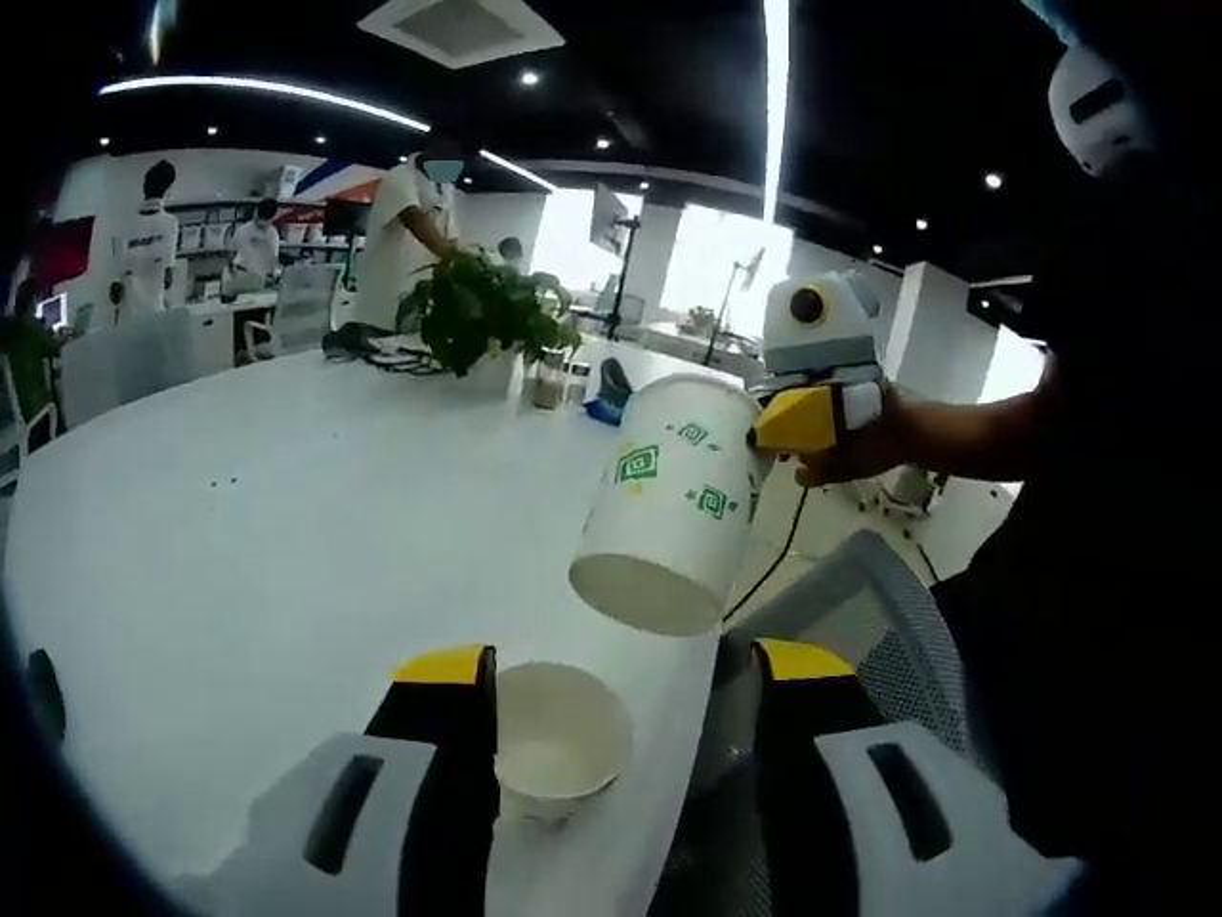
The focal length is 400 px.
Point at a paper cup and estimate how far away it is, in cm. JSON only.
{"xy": [655, 564], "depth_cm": 11.5}
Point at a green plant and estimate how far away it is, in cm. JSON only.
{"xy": [478, 306], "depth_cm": 68.8}
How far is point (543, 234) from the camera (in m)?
5.39
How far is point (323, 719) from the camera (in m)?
0.17
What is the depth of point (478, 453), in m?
0.59
